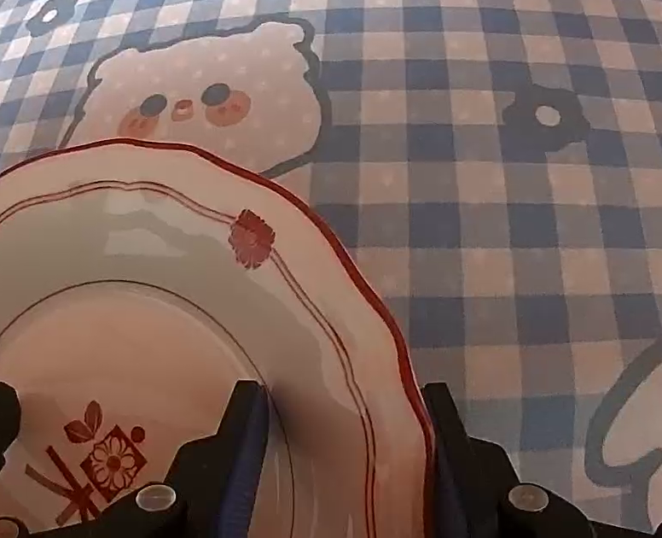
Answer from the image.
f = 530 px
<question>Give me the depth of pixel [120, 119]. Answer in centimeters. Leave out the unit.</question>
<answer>17.9</answer>
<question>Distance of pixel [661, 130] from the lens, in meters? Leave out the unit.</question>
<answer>0.152</answer>
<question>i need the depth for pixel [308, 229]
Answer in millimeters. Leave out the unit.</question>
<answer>116</answer>
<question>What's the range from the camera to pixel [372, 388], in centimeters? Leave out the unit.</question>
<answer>10.3</answer>
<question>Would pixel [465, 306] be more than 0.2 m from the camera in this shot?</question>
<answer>No.</answer>
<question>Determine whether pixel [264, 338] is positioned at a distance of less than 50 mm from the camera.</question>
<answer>No.</answer>
